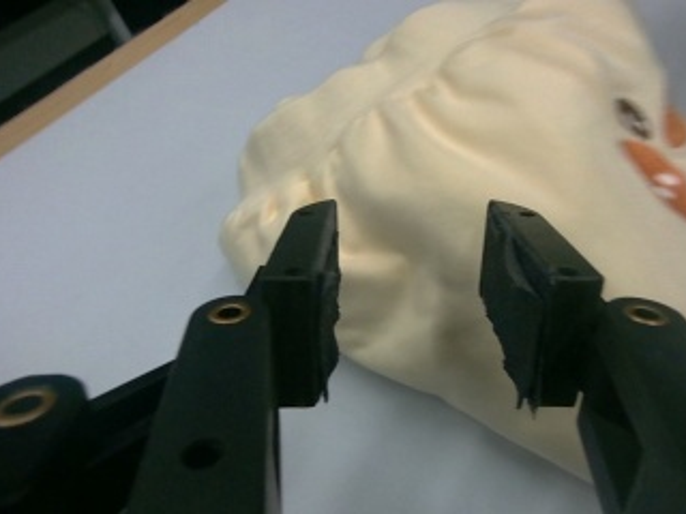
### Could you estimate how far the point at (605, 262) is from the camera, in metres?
Roughly 0.108 m.

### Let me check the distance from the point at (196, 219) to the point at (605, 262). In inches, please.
Roughly 7.9 in.

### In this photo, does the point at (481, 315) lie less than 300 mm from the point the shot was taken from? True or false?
True.

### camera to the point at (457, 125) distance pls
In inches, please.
Roughly 5.0 in.

